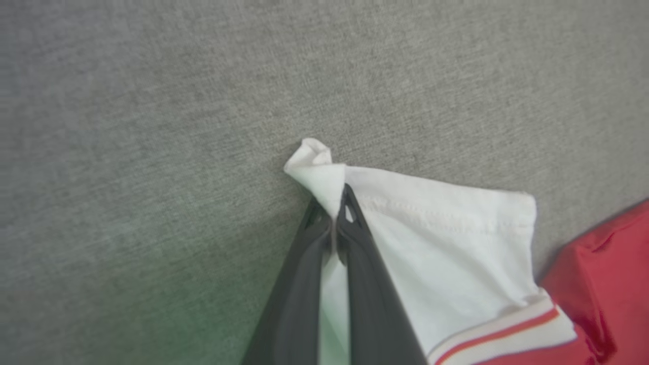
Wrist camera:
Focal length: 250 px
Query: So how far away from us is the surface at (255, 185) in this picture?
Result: ~7.6cm.
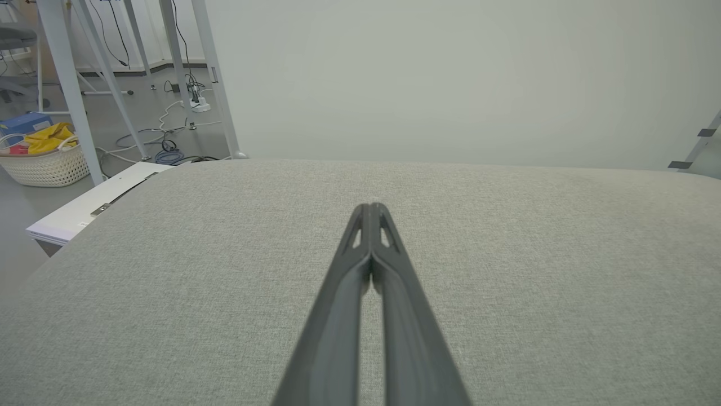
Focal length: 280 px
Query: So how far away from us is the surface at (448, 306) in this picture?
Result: ~23.5cm.
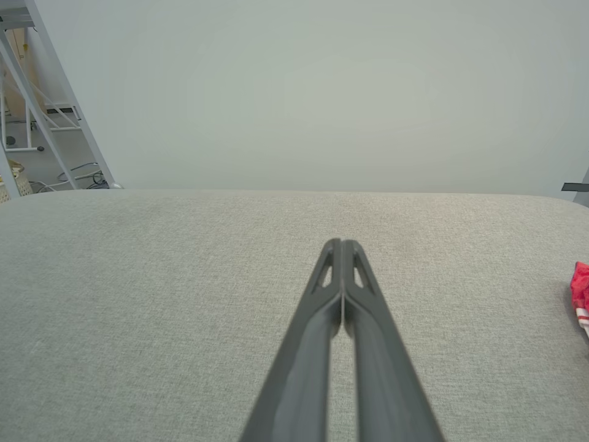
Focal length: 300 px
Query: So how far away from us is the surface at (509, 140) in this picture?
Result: ~56.6cm.
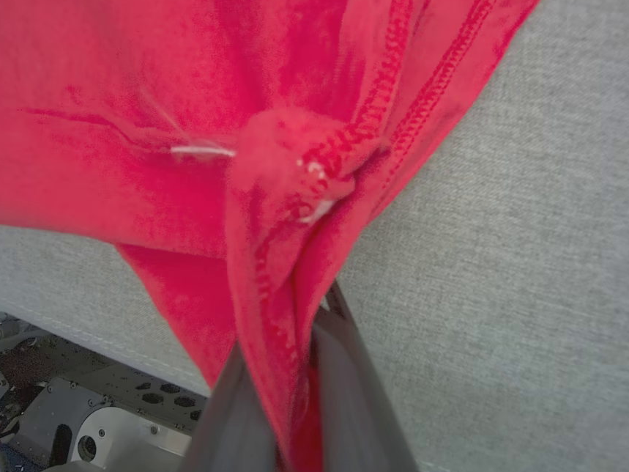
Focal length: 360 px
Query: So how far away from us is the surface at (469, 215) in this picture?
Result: ~12.0cm.
